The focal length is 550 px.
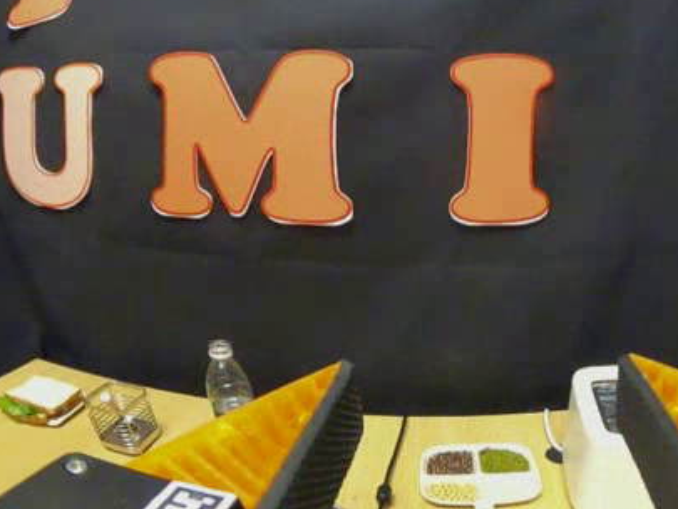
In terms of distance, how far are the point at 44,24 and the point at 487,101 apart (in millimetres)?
875

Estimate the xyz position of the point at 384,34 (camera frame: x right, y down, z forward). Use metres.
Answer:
(0.062, -0.396, 0.791)

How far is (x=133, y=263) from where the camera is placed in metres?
0.96

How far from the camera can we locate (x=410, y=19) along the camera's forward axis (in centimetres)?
77.7

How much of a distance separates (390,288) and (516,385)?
0.30 m

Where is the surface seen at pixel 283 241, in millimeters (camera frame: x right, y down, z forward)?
(-93, -21, 907)

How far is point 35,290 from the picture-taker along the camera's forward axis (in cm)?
98.7

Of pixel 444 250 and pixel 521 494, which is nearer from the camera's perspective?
pixel 521 494

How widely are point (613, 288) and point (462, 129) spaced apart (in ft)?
1.31

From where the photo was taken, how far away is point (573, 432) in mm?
571

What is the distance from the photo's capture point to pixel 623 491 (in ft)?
1.59

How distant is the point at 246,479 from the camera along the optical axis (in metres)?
0.11

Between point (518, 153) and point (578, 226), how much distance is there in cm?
17.1

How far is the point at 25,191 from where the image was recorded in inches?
36.49

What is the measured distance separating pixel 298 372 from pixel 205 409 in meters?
0.20

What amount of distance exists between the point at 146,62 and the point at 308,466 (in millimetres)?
905

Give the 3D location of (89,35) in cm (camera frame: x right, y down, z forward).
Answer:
(-49.3, -40.9, 84.7)

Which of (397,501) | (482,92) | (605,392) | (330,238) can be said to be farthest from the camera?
(330,238)

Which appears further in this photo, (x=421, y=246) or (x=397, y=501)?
(x=421, y=246)

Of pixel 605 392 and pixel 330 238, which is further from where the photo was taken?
pixel 330 238

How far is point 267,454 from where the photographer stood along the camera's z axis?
0.383 feet

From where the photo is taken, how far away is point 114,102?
869 millimetres

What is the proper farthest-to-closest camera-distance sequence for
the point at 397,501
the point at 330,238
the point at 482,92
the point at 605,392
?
the point at 330,238 > the point at 482,92 > the point at 397,501 > the point at 605,392
